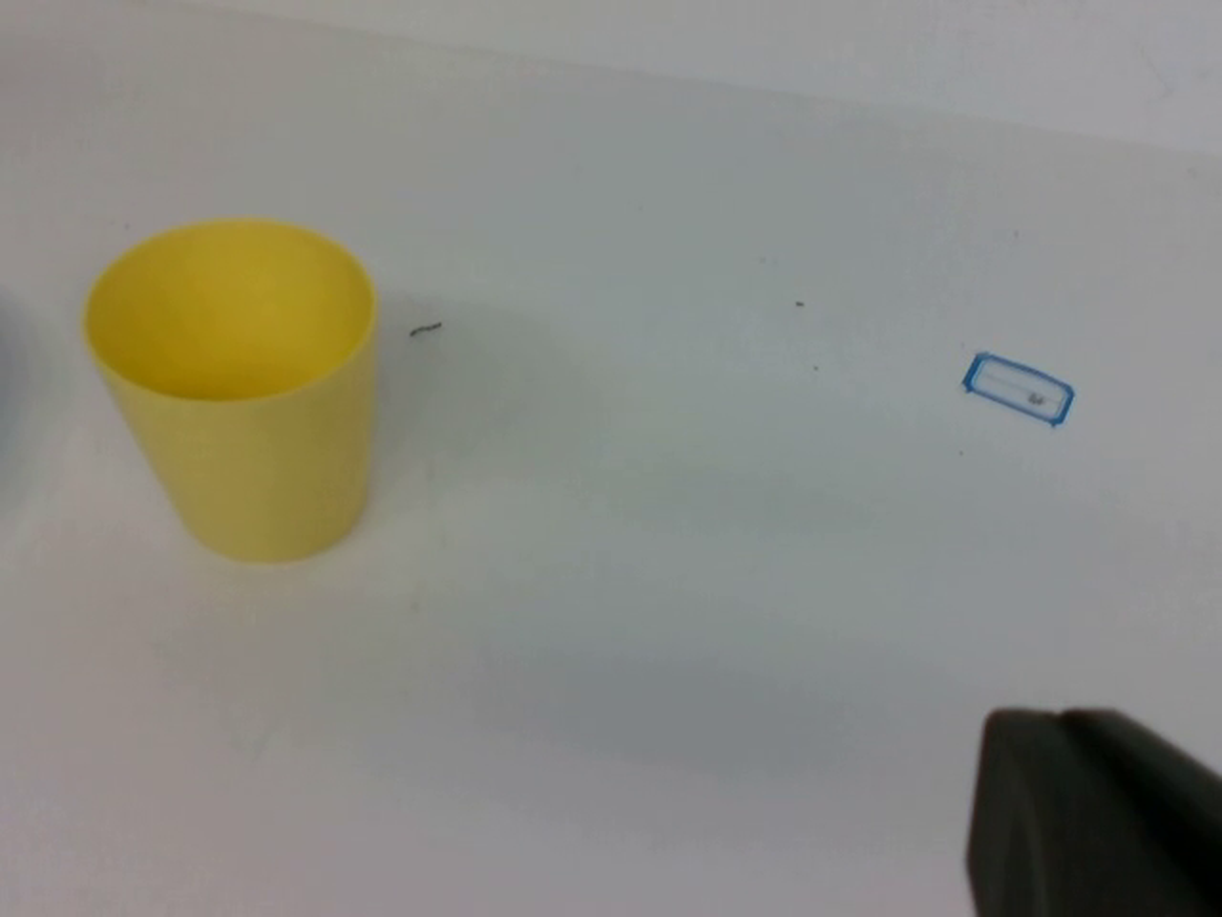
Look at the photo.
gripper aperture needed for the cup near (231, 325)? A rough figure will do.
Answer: 0.07 m or so.
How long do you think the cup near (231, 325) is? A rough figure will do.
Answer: Roughly 0.10 m at its longest.
